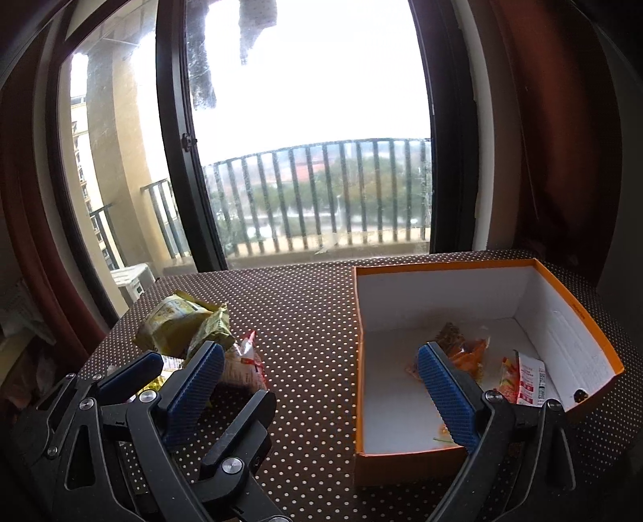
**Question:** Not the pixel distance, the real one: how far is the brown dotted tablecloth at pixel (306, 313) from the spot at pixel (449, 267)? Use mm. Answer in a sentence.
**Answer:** Taking depth into account, the brown dotted tablecloth at pixel (306, 313) and the spot at pixel (449, 267) are 240 millimetres apart.

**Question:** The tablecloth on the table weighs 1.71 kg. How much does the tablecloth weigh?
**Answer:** 1.71 kg

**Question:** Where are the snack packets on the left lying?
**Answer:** They are lying on the dotted tablecloth, to the left of the box.

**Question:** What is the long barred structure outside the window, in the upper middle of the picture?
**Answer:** It is a metal balcony railing.

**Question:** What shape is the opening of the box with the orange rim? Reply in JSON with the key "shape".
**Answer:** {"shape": "rectangular"}

